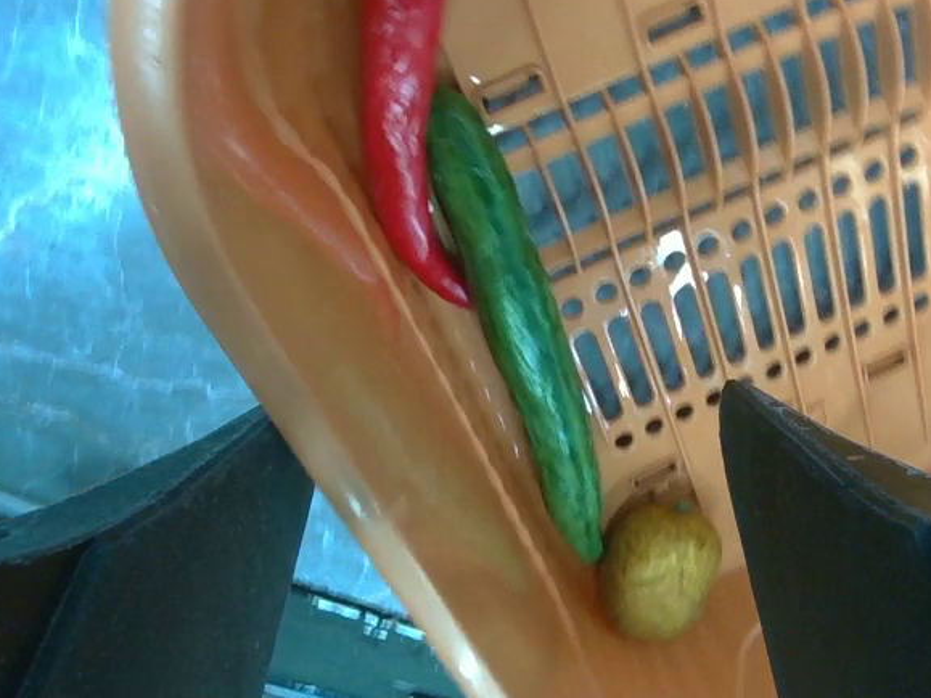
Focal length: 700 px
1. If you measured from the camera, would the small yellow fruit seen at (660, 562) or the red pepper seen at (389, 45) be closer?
The red pepper.
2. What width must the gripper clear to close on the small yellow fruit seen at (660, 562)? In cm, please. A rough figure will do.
Around 5 cm.
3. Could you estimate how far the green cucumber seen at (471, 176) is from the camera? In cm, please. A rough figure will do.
Around 23 cm.
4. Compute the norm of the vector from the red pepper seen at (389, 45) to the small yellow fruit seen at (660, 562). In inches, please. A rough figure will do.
Around 9 in.
